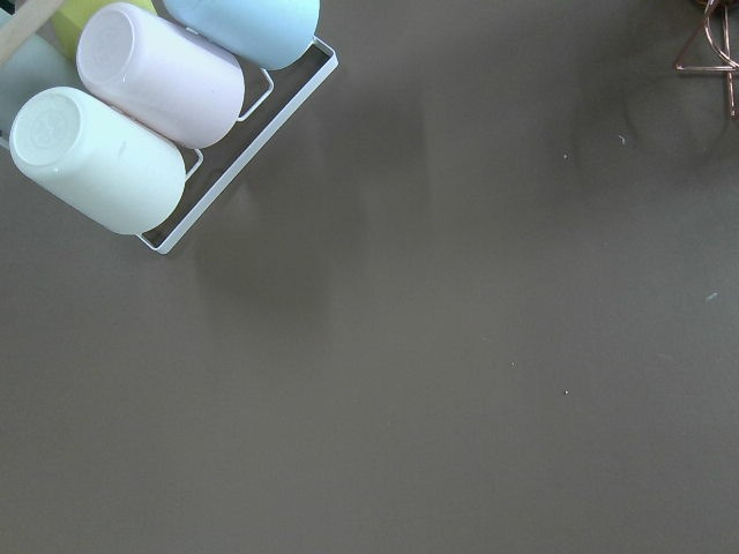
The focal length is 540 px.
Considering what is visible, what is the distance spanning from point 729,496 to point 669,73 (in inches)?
12.61

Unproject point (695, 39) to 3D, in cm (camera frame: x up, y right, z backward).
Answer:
(19.5, 26.3, -43.2)

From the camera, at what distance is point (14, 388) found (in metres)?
0.45

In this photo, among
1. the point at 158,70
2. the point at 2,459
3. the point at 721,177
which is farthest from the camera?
the point at 2,459

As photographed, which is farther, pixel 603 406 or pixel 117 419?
pixel 117 419

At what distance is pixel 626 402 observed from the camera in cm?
38.2

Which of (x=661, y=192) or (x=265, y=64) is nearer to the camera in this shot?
(x=265, y=64)

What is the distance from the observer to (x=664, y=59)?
17.02 inches

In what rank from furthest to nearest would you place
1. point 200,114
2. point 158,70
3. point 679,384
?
point 679,384
point 200,114
point 158,70

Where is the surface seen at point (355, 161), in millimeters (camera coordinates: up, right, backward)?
(100, -13, -449)

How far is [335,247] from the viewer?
0.43 m

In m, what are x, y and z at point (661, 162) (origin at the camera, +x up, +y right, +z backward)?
(0.092, 0.225, -0.415)

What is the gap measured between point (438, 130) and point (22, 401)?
410 millimetres

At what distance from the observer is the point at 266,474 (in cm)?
40.4

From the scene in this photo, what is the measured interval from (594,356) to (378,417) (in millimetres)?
165

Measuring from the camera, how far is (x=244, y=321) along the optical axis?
1.416 ft

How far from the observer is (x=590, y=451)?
14.89 inches

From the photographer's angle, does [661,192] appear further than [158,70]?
Yes

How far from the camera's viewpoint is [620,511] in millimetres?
368

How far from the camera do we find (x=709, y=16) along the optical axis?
435 millimetres

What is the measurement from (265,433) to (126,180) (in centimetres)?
20.8

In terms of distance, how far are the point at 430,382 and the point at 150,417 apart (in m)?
0.22

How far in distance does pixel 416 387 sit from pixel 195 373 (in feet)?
0.57
